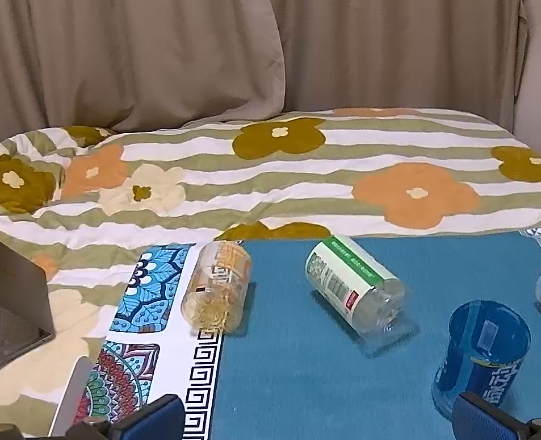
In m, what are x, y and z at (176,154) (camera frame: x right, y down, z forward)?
(-0.276, -0.196, 1.217)

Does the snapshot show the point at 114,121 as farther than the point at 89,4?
Yes

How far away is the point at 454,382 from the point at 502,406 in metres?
0.072

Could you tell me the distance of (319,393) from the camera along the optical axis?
337 millimetres

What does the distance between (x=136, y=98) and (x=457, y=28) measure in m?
1.216

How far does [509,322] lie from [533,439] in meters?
0.245

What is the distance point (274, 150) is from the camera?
1.162m

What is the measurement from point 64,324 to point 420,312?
0.629m

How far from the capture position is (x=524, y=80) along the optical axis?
1296 millimetres

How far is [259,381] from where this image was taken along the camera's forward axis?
1.167 ft

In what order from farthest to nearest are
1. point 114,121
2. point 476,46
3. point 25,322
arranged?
point 114,121
point 476,46
point 25,322

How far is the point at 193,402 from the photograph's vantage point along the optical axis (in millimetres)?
343

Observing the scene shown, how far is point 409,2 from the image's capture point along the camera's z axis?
131.6cm

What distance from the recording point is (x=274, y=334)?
0.401 m

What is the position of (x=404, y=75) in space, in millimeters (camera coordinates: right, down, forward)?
(478, -555, 1468)

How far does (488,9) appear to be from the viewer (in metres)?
1.283

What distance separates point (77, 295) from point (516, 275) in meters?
0.772

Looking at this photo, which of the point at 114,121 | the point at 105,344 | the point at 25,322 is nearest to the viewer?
the point at 105,344

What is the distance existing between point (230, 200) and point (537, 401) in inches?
32.03

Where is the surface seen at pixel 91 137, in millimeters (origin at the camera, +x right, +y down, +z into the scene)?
(-680, -333, 1495)

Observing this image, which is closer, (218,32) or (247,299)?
(247,299)

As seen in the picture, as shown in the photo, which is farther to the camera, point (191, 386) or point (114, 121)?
point (114, 121)

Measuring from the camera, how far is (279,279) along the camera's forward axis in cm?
46.7
